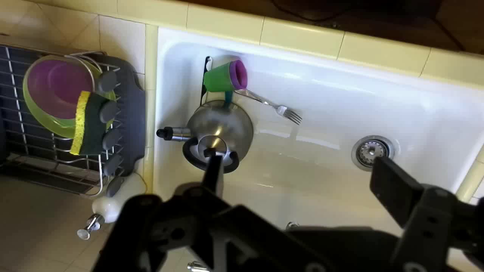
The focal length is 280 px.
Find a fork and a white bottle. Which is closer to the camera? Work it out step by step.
Fork: at (284, 112), depth ≈ 78.0 cm
White bottle: at (106, 205), depth ≈ 62.4 cm
Compare the depths: 62.4 < 78.0
Closer to the camera: white bottle
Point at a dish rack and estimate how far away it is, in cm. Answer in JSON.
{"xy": [38, 161], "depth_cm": 72.5}
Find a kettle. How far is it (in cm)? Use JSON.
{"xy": [217, 133], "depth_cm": 71.5}
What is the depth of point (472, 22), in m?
0.91
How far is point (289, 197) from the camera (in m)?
0.86
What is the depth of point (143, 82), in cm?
63.7
